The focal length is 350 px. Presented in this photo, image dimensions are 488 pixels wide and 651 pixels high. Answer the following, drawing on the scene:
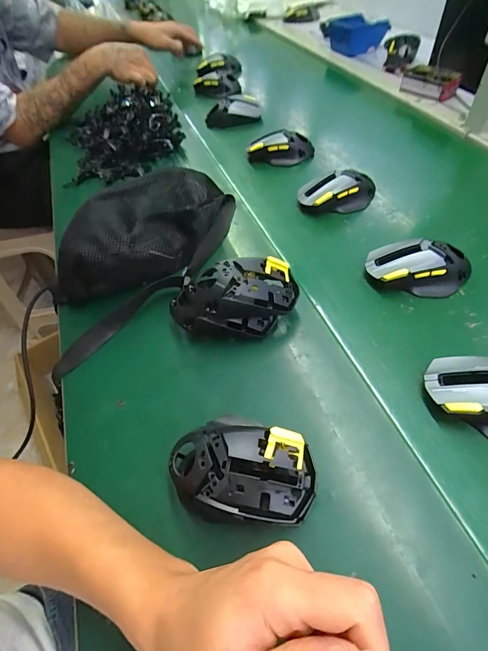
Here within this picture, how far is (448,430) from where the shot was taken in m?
0.315

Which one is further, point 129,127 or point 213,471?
point 129,127

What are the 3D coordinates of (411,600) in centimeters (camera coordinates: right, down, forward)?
(11.7, 19.3, 24.4)

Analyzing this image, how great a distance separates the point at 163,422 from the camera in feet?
1.154

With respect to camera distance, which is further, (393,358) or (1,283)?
(1,283)

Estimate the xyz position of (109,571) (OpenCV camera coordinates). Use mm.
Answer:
(-81, 148, 210)

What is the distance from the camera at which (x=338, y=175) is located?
50.3 centimetres

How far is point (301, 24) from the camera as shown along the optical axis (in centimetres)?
104.1

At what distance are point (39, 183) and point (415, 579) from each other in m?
1.078

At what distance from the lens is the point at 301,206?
0.516 m

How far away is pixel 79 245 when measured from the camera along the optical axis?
0.406 metres

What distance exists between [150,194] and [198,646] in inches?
18.10

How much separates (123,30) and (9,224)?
1.924 feet

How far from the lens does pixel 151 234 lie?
44.2 cm

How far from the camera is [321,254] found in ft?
1.575

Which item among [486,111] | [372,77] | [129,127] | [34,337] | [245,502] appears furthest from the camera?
[34,337]

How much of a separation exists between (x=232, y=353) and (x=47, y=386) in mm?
1007

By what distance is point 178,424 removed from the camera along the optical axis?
0.347 meters

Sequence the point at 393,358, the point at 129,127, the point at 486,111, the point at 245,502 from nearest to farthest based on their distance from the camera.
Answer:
the point at 245,502
the point at 393,358
the point at 486,111
the point at 129,127

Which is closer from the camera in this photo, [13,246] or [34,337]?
[13,246]

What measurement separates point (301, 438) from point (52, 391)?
111.4 cm

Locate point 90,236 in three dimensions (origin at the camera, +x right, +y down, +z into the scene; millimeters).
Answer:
(-183, -106, 416)

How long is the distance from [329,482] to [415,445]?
3.44 inches
